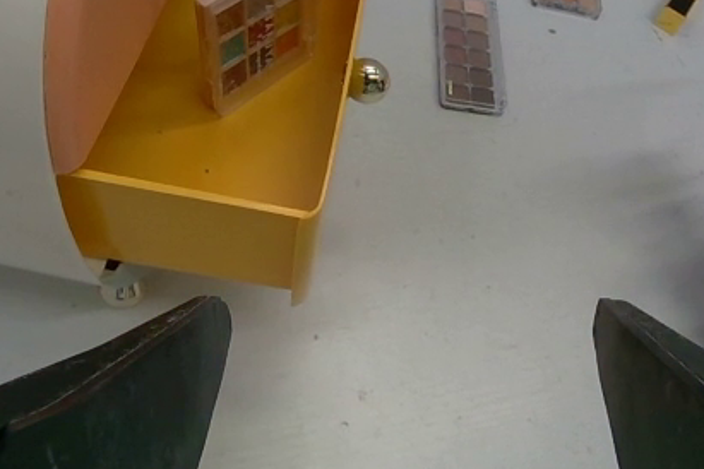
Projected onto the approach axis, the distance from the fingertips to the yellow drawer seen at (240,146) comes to one hundred seventy-four millimetres.
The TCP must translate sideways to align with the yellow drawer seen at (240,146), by ninety-five millimetres left.
